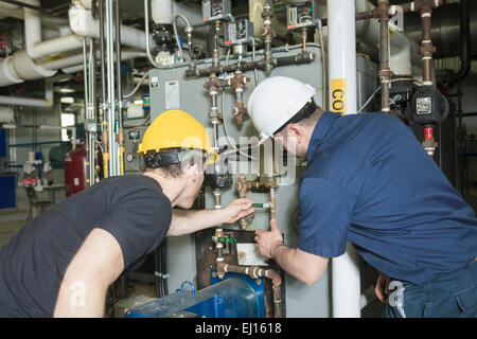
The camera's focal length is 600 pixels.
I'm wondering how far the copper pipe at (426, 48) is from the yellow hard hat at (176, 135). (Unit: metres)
Around 1.17 m
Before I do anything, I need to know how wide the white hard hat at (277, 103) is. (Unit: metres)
Around 0.25 m
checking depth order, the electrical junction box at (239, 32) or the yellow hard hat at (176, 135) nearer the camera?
The yellow hard hat
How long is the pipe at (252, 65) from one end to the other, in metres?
Around 0.59 m
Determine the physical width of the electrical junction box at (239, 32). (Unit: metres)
Around 0.11 m
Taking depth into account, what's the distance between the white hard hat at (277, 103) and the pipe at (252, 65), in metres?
Around 0.50 m
